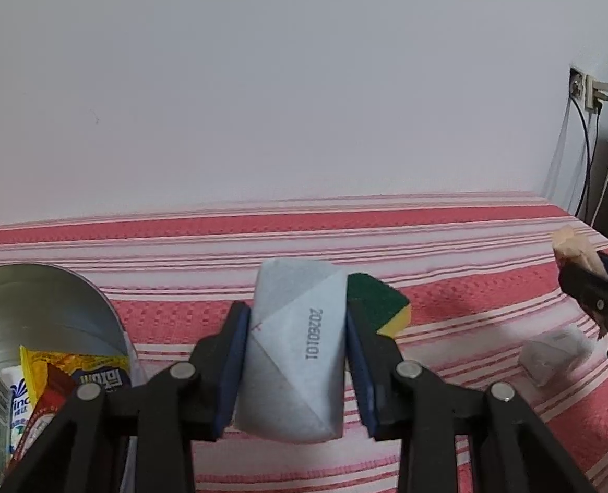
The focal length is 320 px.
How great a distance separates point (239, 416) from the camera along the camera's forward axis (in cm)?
9.2

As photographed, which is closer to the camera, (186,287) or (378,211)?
(186,287)

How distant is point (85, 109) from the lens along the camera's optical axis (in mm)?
338

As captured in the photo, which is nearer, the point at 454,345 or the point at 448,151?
the point at 454,345

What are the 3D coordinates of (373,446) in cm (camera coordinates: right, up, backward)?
(4.0, -11.4, -15.6)

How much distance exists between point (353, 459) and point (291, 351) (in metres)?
0.103

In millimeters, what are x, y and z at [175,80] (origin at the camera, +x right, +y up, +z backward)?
(-164, 212, -352)

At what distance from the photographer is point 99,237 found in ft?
1.191

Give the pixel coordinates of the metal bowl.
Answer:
[18,306]

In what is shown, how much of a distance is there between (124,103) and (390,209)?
0.404 m

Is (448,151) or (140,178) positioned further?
(448,151)

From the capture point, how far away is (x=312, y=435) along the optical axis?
0.281 ft

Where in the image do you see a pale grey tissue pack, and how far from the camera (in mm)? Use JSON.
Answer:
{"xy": [292, 353], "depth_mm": 100}

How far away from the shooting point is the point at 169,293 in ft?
0.903

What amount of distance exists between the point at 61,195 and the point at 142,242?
0.651ft

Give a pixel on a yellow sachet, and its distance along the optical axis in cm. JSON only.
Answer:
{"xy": [44, 368], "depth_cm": 13.1}

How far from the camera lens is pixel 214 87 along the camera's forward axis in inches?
14.51

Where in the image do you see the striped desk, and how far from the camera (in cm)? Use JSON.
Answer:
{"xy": [462, 290], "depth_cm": 28.9}

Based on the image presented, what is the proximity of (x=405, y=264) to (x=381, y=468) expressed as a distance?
0.223 metres

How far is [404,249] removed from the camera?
0.358 meters

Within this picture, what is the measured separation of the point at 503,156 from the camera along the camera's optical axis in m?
0.534
